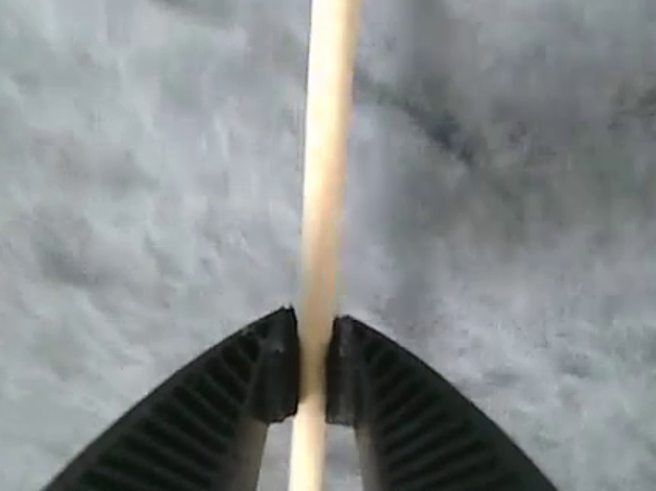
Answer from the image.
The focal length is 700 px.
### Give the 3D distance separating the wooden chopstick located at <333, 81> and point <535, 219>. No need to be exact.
roughly 57 mm

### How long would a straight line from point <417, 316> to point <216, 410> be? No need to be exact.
roughly 62 mm

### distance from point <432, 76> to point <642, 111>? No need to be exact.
roughly 41 mm

